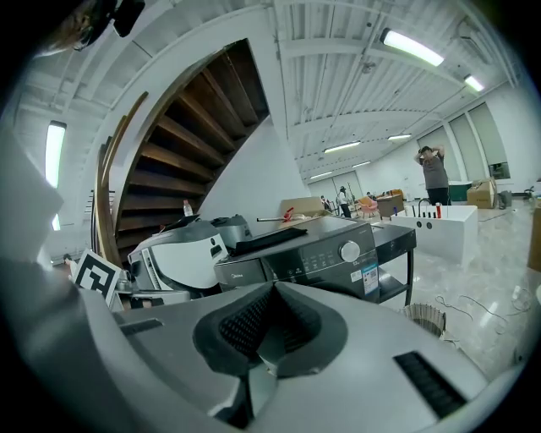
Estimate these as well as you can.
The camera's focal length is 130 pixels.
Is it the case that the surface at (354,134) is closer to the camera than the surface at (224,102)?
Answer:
Nope
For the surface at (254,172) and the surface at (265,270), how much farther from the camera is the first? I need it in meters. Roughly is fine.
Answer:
Approximately 1.6 metres
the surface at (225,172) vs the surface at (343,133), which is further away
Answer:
The surface at (343,133)
